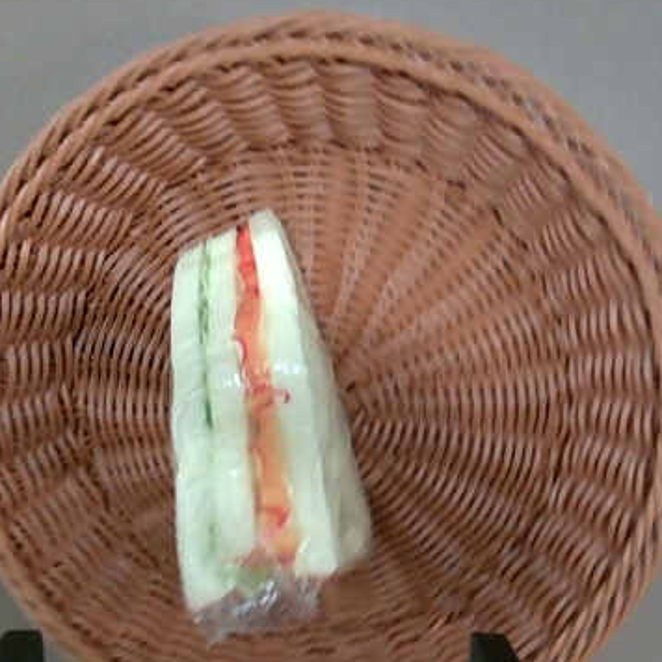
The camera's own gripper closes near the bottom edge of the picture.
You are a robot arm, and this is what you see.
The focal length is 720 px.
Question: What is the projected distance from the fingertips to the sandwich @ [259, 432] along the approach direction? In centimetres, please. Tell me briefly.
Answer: Approx. 7.5cm.

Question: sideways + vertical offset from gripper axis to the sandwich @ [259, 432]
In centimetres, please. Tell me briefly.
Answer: Approximately 0.5cm to the left and 3.4cm up.

